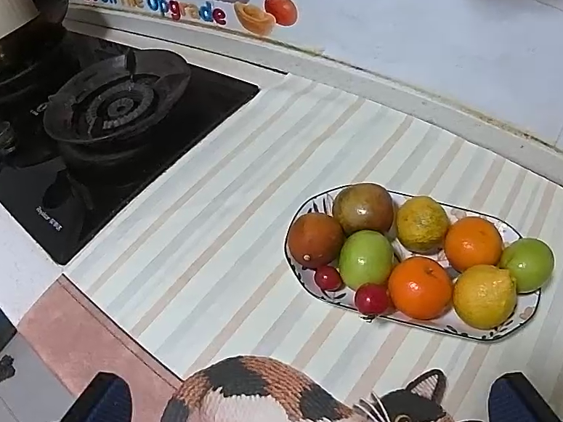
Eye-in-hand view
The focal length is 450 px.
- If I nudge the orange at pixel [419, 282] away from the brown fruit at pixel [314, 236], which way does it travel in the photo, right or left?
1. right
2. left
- 1.
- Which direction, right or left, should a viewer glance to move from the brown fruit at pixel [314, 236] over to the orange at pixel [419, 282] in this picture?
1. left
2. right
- 2.
